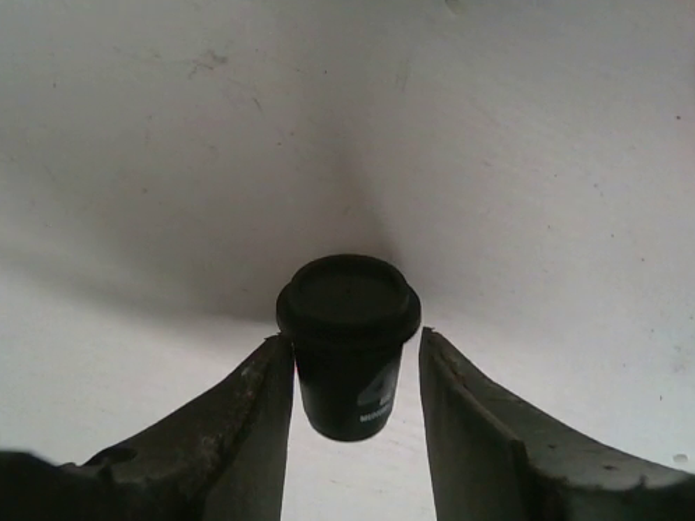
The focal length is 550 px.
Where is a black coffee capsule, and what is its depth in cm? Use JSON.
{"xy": [349, 310], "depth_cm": 12.3}
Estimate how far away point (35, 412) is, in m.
0.168
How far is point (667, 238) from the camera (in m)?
0.158
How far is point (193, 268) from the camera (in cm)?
15.5
